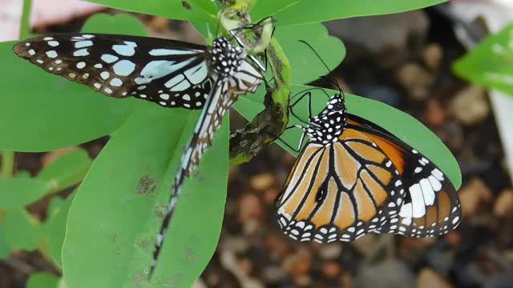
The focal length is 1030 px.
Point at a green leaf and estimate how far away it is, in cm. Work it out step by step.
Pixel: (369, 114)
Opposite edges: (243, 98), (456, 162)
Size in the image = √((456 − 243)² + (162 − 98)²) = 222 px
Real size ≈ 4.9 cm
Depth = focal length × real size / size in the image = 1030 × 4.9 / 222 = 22.7 cm
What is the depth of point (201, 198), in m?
0.21
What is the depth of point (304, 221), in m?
0.25
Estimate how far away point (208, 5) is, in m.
0.20
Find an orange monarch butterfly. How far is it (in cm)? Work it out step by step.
Pixel: (362, 183)
Opposite edges: (293, 167), (460, 207)
Size in the image = √((460 − 293)² + (207 − 167)²) = 172 px
Real size ≈ 4.2 cm
Depth = focal length × real size / size in the image = 1030 × 4.2 / 172 = 25.2 cm
